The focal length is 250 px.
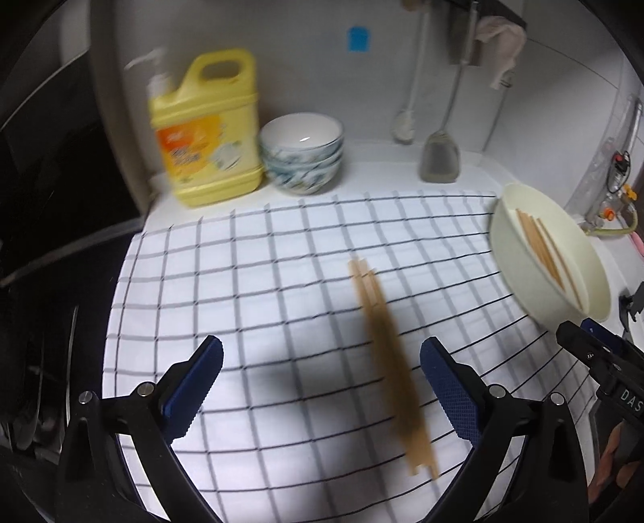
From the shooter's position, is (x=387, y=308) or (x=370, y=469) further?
(x=387, y=308)

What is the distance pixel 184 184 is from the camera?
29.1 cm

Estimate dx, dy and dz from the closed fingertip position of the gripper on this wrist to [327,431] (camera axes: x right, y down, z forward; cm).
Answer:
(0.5, 10.2, 4.6)

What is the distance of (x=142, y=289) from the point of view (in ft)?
0.775

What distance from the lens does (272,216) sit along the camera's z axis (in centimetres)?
31.1

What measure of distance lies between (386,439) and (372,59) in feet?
1.622

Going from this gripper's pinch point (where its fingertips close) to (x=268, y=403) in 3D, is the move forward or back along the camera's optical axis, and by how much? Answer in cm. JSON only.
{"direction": "forward", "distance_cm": 5.8}

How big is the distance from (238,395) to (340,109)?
1.394 ft

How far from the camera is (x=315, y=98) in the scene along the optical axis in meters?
0.325

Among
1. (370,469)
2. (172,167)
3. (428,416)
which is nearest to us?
(370,469)

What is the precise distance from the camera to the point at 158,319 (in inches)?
8.72

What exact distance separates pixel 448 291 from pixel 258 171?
30.4 centimetres

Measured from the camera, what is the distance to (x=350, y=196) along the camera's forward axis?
0.339m

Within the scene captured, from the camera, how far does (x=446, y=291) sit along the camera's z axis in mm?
271

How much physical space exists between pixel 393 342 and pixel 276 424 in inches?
5.27

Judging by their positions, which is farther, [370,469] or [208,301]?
[208,301]

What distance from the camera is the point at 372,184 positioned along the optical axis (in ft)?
1.292

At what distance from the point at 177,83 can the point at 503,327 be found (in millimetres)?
500

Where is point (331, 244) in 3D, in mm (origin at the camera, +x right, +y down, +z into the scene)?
(12, -30, 301)

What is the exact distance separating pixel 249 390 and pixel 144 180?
36.7 centimetres

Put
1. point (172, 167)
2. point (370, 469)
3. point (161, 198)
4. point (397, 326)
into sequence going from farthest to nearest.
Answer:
point (161, 198), point (172, 167), point (397, 326), point (370, 469)

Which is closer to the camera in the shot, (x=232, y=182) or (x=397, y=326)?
(x=397, y=326)

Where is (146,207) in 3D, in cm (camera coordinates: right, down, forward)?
(-28.9, -10.2, 32.5)

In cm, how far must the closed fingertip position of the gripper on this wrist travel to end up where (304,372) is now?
9.9

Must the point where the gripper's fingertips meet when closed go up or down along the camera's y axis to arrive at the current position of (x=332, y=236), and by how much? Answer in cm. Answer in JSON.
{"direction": "up", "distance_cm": 7.5}

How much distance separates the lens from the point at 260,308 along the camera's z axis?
9.64 inches

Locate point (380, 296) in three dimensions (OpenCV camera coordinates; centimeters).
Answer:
(6.3, 2.9, 26.0)
